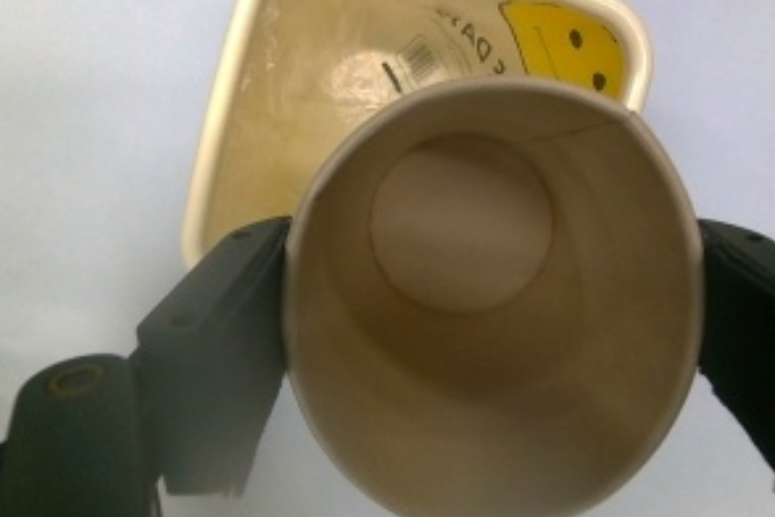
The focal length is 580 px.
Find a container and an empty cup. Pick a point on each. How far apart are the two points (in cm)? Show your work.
Container: at (225, 127), depth ≈ 21.8 cm
Empty cup: at (491, 299), depth ≈ 16.8 cm
Offset across the image ≈ 11.3 cm
Depth offset = 21.8 - 16.8 = 5.0 cm
Distance = √(offset across the image² + depth offset²) = √(11.3² + 5.0²) = 12.4 cm
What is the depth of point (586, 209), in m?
0.128
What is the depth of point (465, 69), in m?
0.329
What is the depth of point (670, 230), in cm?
9.0
